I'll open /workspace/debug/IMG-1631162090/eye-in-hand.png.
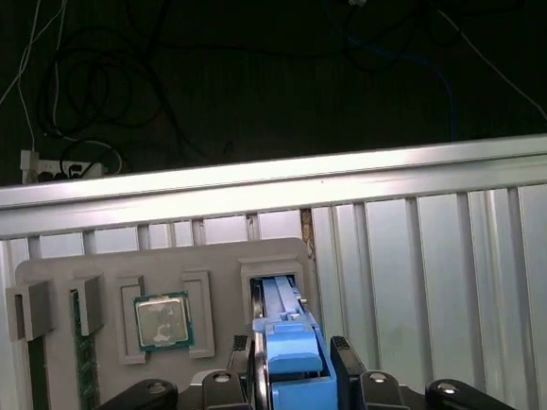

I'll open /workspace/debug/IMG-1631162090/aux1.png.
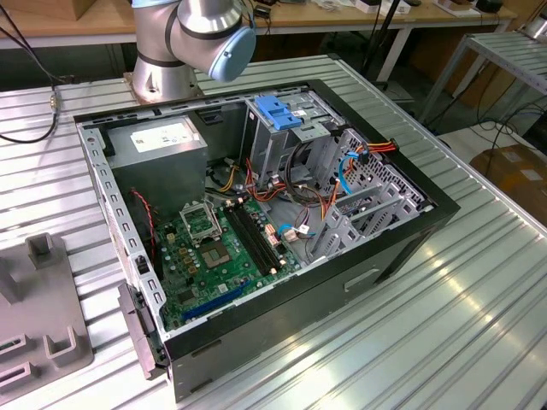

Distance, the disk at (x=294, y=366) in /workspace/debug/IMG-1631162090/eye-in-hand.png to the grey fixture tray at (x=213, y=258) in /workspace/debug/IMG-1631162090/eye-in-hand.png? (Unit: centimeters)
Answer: 15.5
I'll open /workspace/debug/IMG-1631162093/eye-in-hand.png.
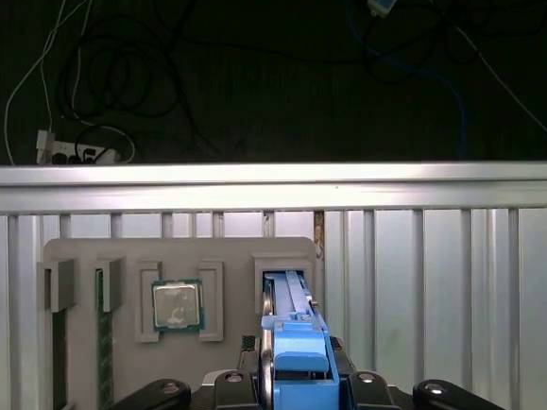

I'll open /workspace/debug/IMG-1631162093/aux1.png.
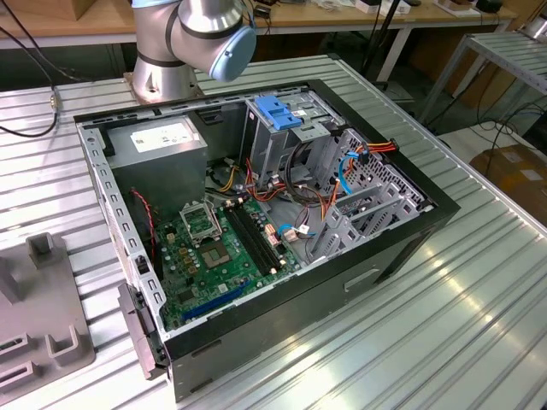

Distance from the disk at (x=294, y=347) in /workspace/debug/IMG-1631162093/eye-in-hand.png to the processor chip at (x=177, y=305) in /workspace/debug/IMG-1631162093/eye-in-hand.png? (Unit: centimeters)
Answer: 16.6
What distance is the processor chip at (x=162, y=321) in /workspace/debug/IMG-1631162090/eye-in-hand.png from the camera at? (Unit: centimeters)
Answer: 25.0
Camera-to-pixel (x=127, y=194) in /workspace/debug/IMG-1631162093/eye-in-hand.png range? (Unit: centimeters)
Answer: 28.9
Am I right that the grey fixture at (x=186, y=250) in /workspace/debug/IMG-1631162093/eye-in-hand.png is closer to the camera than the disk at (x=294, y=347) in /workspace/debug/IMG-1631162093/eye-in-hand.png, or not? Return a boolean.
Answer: False
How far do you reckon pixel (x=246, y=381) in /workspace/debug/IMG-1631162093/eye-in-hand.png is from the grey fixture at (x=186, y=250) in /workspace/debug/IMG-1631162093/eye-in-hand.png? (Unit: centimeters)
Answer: 18.3
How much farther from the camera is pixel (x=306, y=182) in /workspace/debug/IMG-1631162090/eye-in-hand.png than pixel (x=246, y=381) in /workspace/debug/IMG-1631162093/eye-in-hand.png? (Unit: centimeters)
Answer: 16.9
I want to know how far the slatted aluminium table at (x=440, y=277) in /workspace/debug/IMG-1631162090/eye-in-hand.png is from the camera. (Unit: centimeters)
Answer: 28.1
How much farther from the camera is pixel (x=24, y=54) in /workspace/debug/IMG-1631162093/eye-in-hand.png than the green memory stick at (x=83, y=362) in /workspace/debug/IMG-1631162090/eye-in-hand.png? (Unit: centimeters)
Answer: 86.2
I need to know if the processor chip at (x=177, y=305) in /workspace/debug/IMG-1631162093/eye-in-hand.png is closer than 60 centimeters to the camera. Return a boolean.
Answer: True
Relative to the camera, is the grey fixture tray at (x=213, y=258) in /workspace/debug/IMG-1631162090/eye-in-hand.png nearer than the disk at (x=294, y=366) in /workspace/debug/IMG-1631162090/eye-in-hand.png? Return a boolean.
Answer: False
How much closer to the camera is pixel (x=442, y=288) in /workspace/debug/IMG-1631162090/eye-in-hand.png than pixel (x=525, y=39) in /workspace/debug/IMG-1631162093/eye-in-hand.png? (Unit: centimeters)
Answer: 86.8
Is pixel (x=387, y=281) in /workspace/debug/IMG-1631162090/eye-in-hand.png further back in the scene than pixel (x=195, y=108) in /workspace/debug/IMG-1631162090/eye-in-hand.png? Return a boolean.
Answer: False
